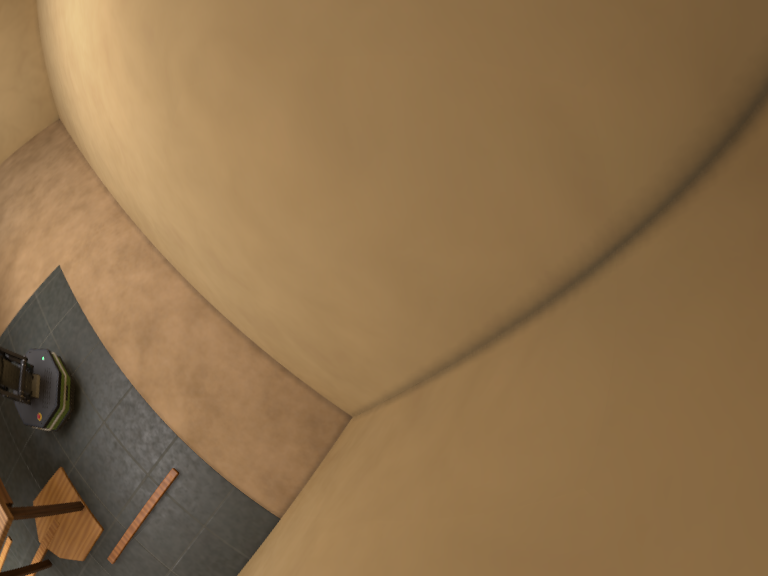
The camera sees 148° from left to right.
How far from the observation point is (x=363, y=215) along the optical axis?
1.705 feet

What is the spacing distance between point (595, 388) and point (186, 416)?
6.365 ft

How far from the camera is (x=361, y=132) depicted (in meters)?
0.400

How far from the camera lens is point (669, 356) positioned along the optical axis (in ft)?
0.496

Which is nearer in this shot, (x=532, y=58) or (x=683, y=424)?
(x=683, y=424)

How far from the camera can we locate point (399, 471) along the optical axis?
511 millimetres

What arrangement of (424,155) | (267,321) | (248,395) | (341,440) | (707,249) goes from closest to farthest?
(707,249)
(424,155)
(267,321)
(341,440)
(248,395)

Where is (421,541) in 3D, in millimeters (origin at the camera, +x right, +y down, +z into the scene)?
(47, 318, 274)

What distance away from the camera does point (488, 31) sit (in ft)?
0.725

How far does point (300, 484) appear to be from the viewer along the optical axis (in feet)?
4.649

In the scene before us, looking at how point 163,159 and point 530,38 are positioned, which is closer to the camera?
point 530,38

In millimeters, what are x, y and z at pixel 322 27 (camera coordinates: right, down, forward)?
(-86, -364, 295)

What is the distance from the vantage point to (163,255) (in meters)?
1.823

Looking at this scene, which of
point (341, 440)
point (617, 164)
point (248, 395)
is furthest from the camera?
point (248, 395)

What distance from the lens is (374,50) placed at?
0.973ft

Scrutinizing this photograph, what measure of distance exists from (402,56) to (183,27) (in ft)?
1.827

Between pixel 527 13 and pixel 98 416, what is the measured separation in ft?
8.026

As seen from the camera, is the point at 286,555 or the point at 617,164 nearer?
the point at 617,164

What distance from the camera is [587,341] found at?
275 mm

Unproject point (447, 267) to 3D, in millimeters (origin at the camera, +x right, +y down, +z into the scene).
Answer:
(109, -35, 501)

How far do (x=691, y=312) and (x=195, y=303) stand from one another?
2.233 meters

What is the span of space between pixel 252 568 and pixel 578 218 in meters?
1.747

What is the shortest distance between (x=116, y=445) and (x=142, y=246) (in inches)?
59.05
